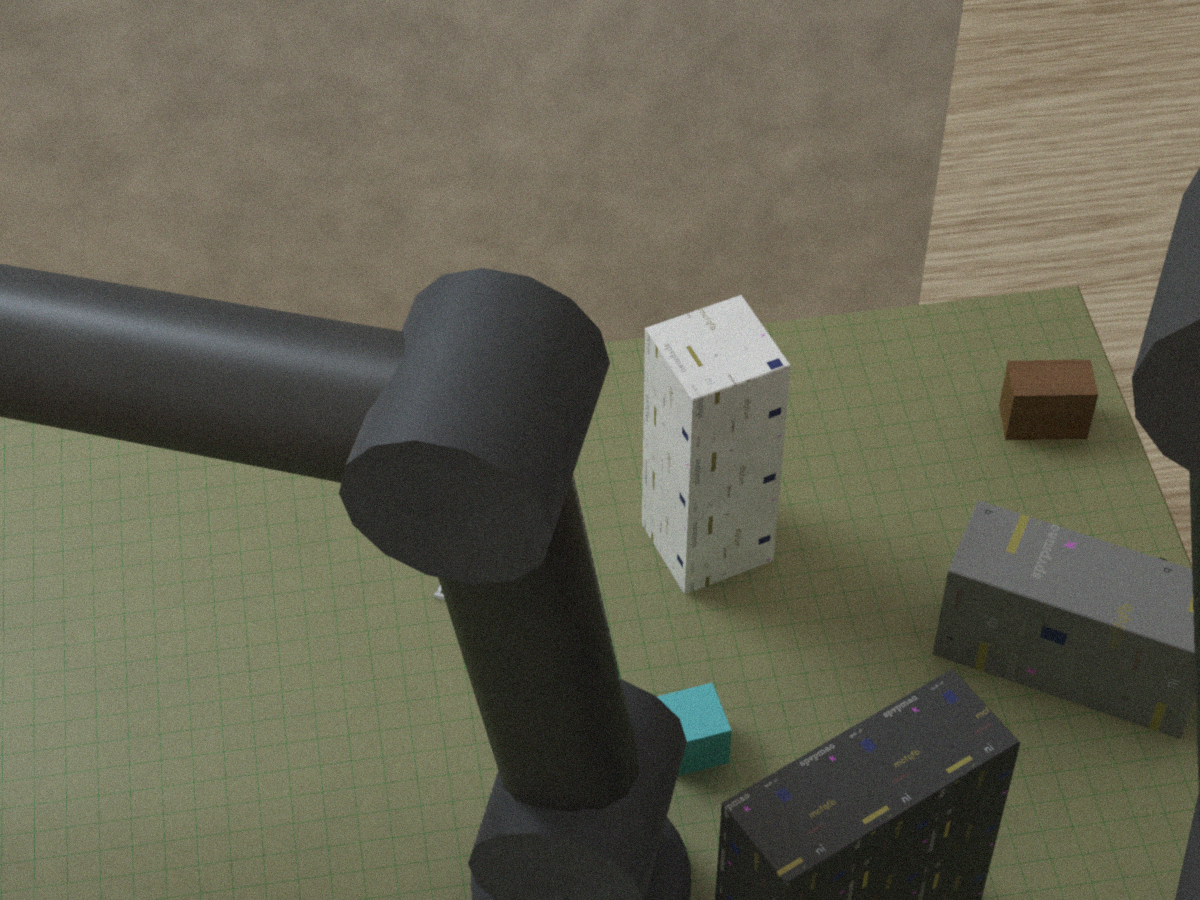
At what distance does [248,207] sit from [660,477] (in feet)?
2.177

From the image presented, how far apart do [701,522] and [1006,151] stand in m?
1.575

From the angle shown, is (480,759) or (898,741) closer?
(898,741)

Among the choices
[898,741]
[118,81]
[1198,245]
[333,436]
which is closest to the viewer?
[1198,245]

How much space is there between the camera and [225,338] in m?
1.085

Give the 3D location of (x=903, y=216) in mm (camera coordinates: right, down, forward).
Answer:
(283, -218, 2162)

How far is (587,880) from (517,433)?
344mm

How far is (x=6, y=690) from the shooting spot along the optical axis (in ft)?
4.905

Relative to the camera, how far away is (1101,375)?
1.667 m

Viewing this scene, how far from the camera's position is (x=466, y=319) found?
3.452 ft

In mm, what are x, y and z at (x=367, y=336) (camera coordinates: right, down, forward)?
(-108, -53, 1074)

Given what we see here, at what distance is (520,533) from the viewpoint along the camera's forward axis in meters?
1.038

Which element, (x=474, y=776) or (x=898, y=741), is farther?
(x=474, y=776)

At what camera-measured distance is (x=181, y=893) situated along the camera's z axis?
1.400 metres

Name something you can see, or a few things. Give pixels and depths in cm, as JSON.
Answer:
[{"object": "box", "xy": [713, 442], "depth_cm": 143.2}]

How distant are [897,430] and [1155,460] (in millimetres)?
1060

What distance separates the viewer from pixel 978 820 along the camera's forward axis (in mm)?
1271

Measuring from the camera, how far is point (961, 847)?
1.283 meters
